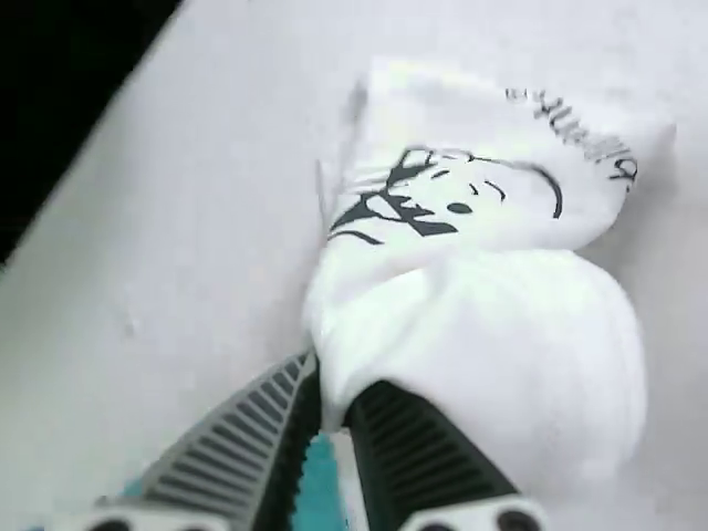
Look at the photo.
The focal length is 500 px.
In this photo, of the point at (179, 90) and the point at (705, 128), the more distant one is the point at (179, 90).
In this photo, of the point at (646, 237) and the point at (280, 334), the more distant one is the point at (280, 334).
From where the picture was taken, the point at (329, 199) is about 343 mm away.
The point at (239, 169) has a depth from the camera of 373 mm.
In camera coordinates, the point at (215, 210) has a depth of 375 mm.
